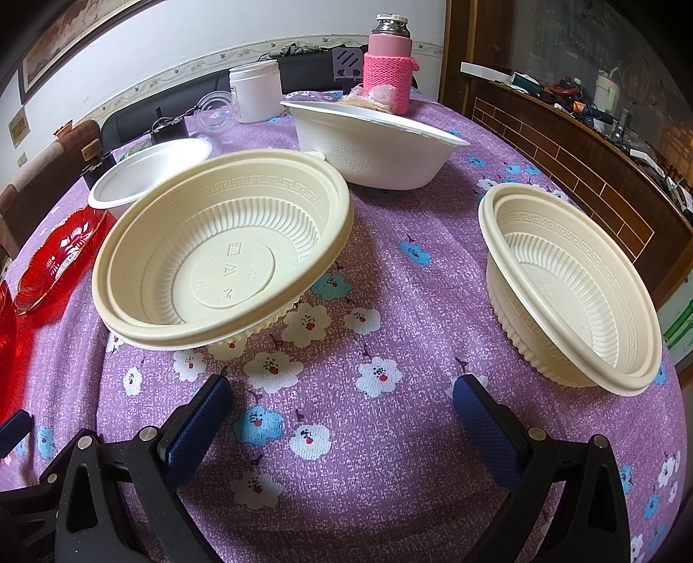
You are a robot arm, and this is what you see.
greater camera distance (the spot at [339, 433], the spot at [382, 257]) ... spot at [382, 257]
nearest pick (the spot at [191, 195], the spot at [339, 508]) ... spot at [339, 508]
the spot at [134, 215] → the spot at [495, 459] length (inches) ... 9
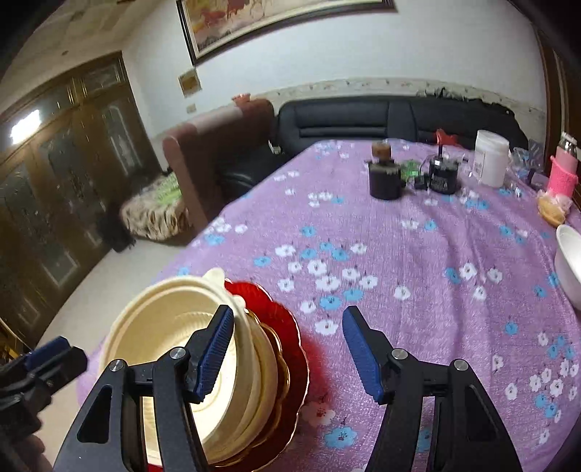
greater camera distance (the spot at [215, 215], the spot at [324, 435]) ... spot at [215, 215]
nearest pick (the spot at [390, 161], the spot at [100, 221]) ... spot at [390, 161]
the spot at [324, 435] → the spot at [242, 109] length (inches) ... 67
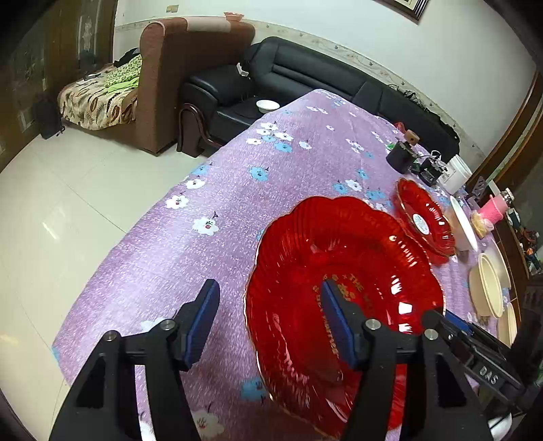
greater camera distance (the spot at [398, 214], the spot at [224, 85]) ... spot at [224, 85]
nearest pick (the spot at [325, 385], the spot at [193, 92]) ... spot at [325, 385]
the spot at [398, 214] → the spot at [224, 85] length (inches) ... 46
